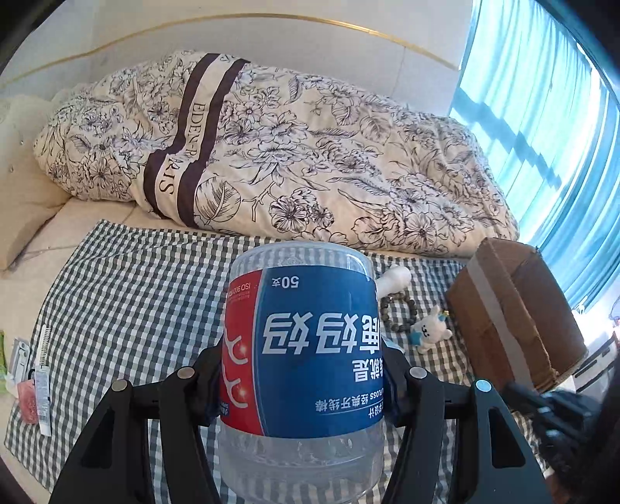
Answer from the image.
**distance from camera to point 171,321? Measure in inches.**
12.0

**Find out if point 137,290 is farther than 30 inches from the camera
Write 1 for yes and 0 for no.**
0

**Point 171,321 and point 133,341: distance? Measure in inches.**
2.7

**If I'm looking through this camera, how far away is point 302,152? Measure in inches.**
20.9

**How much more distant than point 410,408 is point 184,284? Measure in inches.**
11.5

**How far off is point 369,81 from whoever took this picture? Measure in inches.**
32.8

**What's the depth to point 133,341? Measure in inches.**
10.6

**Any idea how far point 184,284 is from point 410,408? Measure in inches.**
14.5

